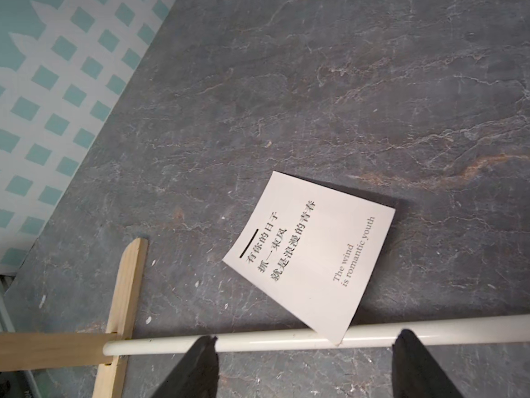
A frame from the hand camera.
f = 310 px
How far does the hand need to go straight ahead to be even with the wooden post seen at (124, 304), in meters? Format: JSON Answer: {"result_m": 0.19}
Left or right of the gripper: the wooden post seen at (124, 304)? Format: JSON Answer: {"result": "left"}
